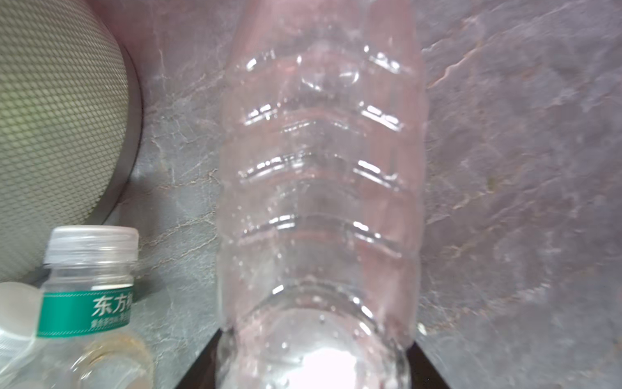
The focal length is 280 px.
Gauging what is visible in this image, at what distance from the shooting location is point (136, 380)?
0.15 meters

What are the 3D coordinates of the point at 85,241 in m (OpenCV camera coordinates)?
(-0.115, 0.022, 0.140)

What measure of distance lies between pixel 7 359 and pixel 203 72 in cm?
18.8

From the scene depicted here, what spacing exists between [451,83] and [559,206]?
0.10 m

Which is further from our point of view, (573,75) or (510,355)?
(573,75)

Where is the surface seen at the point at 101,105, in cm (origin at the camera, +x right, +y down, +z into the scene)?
(-12.5, -5.0, 15.9)

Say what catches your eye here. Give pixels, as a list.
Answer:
- clear bottle [317, 149]

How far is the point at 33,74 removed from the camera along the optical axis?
0.12 m

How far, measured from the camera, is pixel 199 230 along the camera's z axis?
0.603ft

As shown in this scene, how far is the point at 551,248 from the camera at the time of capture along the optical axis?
0.18 m

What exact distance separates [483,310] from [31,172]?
25.5 centimetres

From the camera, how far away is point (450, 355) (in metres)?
0.17

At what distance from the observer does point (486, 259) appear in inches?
7.04

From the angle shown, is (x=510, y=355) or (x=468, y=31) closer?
(x=510, y=355)

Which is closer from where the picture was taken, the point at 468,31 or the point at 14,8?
the point at 14,8

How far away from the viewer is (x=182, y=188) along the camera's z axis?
0.19m

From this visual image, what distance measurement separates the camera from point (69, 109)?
13.9 cm

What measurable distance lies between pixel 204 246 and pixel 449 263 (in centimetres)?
15.7
